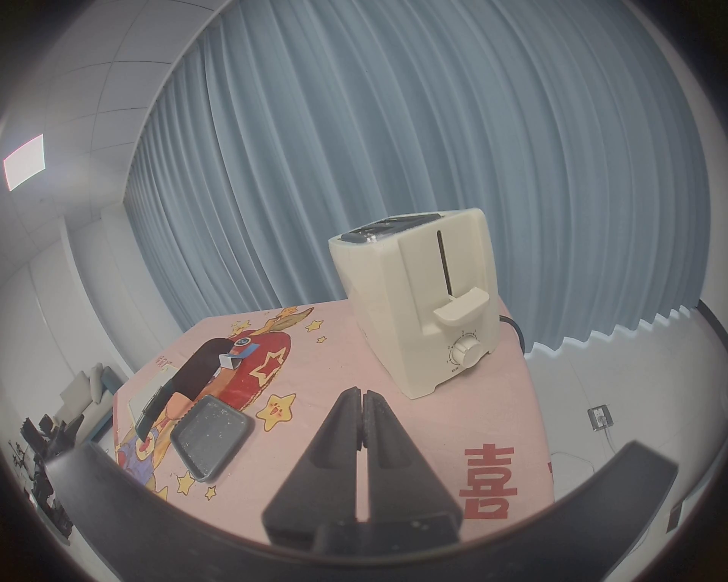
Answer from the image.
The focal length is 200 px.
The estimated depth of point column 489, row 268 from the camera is six inches.
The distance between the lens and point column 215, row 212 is forty-three inches.
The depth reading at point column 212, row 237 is forty-eight inches.
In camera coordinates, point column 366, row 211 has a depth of thirty-three inches.
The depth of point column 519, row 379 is six inches.
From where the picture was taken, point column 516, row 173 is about twenty-three inches away.
